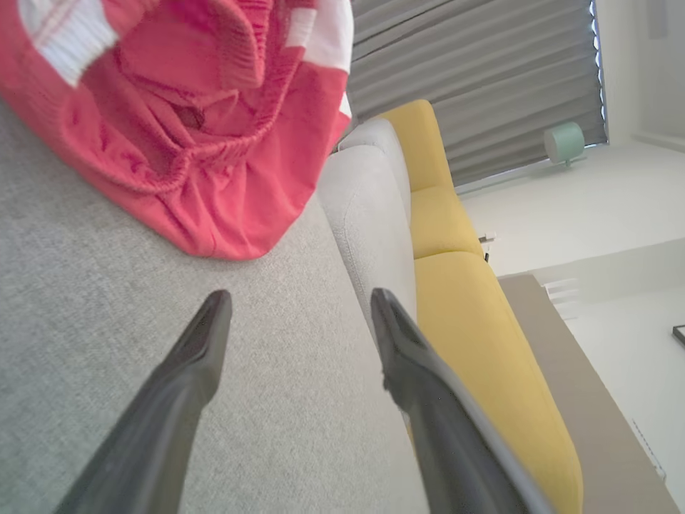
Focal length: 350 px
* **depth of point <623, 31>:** 303.3 centimetres
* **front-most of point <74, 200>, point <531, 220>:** point <74, 200>
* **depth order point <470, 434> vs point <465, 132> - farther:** point <465, 132>
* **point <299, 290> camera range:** 28.8 centimetres
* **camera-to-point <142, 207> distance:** 14.1 centimetres
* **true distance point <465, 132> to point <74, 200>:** 382.5 centimetres
